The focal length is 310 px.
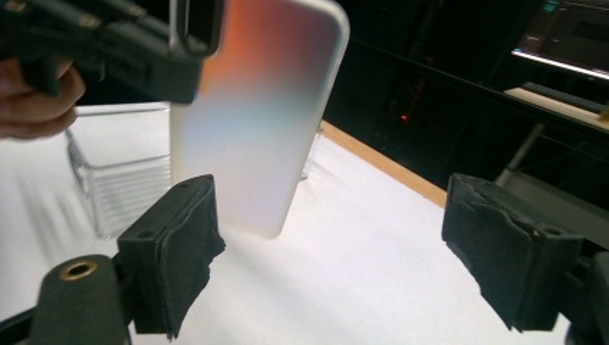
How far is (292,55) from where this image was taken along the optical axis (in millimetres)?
132

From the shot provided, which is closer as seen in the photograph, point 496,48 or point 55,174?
point 55,174

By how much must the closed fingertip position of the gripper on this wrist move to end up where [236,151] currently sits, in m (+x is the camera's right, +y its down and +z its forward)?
(-0.045, -0.020, 0.054)

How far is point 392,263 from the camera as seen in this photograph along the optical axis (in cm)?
32.1

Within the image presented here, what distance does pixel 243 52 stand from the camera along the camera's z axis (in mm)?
133

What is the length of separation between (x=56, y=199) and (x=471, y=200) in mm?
342

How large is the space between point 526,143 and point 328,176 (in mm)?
1307

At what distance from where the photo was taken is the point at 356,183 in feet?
1.462

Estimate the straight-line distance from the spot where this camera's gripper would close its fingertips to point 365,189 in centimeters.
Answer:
33.2

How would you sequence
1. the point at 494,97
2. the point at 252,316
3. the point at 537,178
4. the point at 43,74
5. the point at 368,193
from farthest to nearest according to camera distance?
the point at 537,178, the point at 494,97, the point at 368,193, the point at 252,316, the point at 43,74

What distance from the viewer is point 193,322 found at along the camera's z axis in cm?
22.2

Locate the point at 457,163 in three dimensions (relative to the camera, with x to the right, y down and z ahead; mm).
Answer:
(837, -56, 1684)

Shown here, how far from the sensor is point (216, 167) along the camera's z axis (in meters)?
0.174

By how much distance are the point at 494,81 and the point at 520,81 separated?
122 millimetres

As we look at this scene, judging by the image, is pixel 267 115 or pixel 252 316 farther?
pixel 252 316

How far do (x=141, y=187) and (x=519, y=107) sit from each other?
3.431ft

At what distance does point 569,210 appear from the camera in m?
1.375

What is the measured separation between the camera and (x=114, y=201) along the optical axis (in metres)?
0.300

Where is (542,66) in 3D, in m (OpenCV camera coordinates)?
(1.001, -0.446, 1.294)

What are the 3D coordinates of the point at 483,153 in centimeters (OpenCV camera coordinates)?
(91.8, -10.4, 157.9)

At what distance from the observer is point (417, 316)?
0.890 ft

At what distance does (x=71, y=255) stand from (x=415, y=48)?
1.913 meters

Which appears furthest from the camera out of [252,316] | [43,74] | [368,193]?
[368,193]

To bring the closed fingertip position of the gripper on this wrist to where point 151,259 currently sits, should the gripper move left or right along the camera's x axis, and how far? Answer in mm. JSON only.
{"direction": "left", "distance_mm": 36}

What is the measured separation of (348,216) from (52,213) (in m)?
0.292

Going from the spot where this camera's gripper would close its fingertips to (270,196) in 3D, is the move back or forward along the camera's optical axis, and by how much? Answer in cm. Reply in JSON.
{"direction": "forward", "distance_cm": 7.3}
